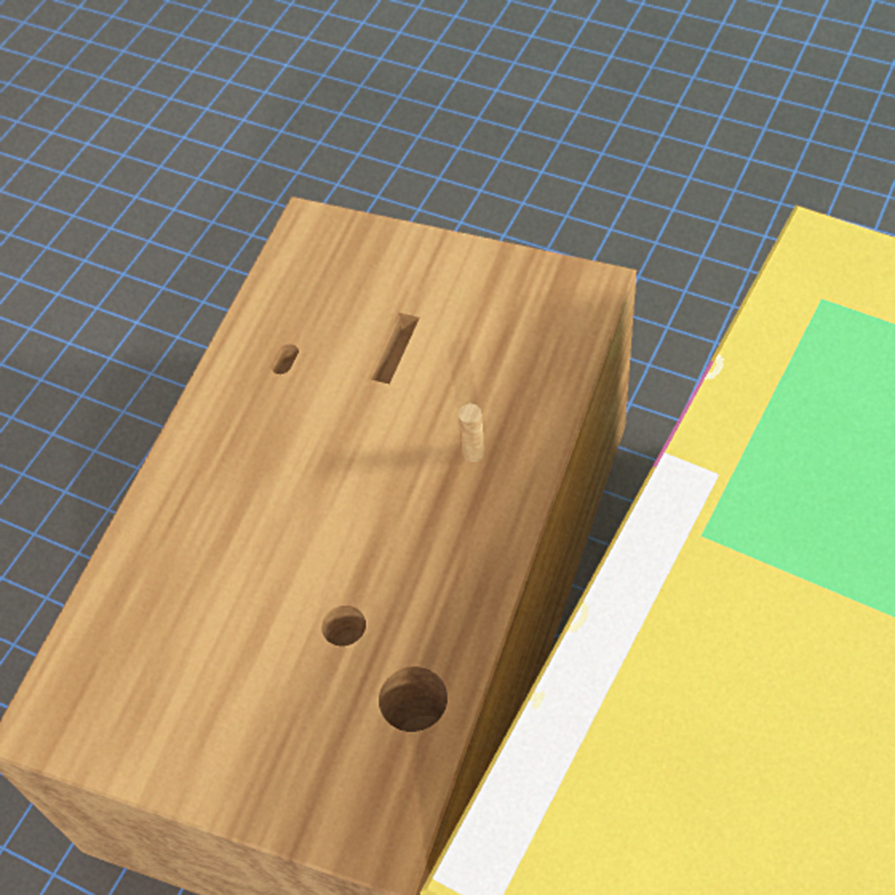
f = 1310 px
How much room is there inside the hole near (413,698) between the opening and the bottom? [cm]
2
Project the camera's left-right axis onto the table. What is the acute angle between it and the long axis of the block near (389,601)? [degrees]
71
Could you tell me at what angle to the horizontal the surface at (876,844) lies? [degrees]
0
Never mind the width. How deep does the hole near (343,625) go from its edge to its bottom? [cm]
1
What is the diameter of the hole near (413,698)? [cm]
1
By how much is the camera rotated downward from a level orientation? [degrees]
56
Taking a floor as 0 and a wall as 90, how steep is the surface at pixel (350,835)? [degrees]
0
